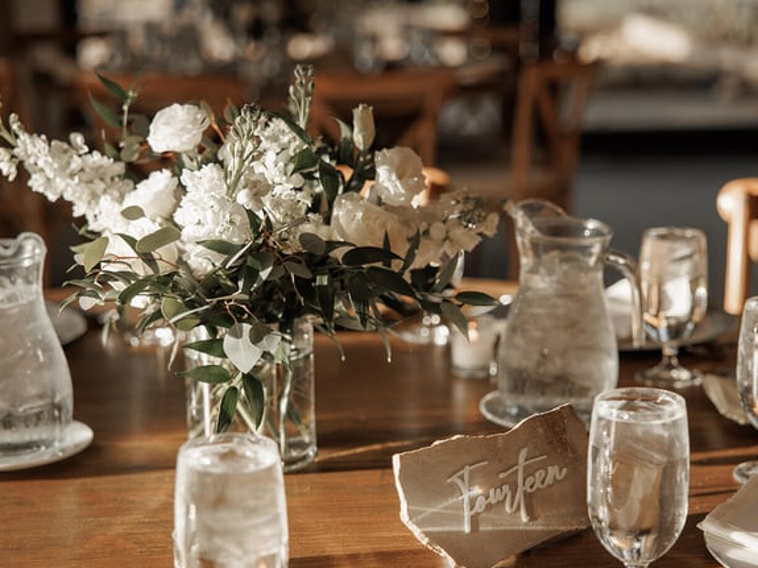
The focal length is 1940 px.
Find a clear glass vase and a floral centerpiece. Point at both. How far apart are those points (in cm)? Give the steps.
Clear glass vase: pixel (277, 399), depth ≈ 178.9 cm
Floral centerpiece: pixel (248, 228), depth ≈ 165.8 cm
Difference across the image ≈ 15.2 cm
Depth difference = 178.9 - 165.8 = 13.1 cm
Total distance = √(difference across the image² + depth difference²) = √(15.2² + 13.1²) = 20.1 cm
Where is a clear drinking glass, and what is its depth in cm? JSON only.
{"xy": [638, 490], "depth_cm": 147.3}
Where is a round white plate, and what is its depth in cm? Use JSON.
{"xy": [11, 463], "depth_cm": 180.4}
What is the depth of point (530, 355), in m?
1.883
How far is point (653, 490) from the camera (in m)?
1.472
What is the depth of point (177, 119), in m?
1.714
